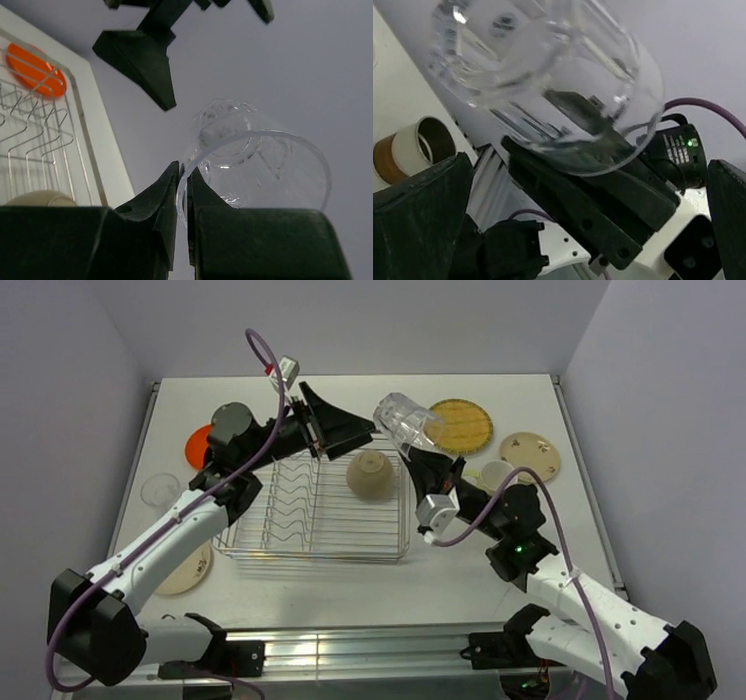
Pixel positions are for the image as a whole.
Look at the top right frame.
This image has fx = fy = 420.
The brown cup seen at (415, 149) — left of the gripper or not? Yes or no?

yes

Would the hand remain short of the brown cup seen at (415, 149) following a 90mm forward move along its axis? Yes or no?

yes

